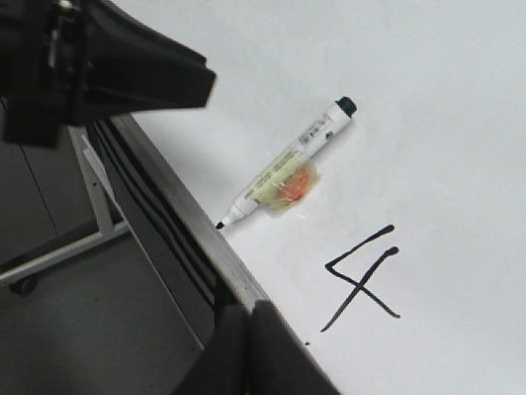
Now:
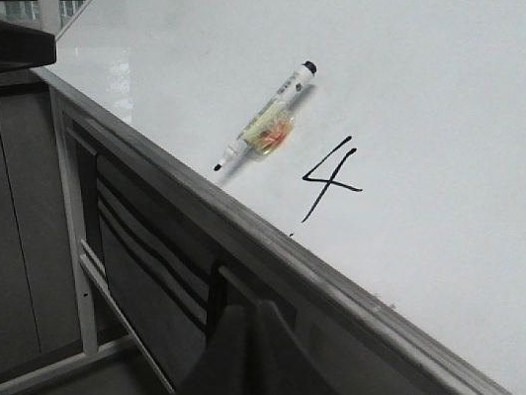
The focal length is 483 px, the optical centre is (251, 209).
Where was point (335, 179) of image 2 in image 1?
[367, 286]
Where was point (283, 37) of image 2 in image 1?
[313, 13]
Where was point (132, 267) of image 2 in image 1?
[137, 207]
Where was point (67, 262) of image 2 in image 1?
[72, 152]
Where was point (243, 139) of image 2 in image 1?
[253, 198]
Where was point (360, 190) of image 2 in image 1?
[397, 316]
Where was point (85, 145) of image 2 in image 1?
hidden
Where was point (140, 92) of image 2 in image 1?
hidden
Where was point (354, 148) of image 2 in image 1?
[395, 248]
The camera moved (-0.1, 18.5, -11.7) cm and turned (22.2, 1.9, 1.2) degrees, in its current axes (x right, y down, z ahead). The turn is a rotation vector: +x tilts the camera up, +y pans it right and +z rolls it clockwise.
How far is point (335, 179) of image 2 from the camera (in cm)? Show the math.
Same point in image 1: (367, 286)
Lens distortion: small
With the camera's turn undone = (367, 286) rotated by (-22.2, -1.9, -1.2) degrees = (370, 498)
Shift in y = 498 - 179 = 319 px
Pixels from centre = 498 - 209 = 289 px
Depth = (focal length * move down - pixels from centre * move ahead) / shift = (483 * 18.5 - 289 * (-11.7)) / 319 = (8935.5 - (-3381.3)) / 319 = 12316.8 / 319 = 38.6 cm
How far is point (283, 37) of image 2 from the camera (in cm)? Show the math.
Same point in image 1: (313, 13)
Lens distortion: small
With the camera's turn undone = (313, 13) rotated by (-22.2, -1.9, -1.2) degrees = (291, 209)
Shift in y = 209 - 37 = 172 px
Pixels from centre = 209 - 209 = 0 px
Depth = (focal length * move down - pixels from centre * move ahead) / shift = (483 * 18.5 - 0 * (-11.7)) / 172 = (8935.5 - 0) / 172 = 8935.5 / 172 = 52.0 cm
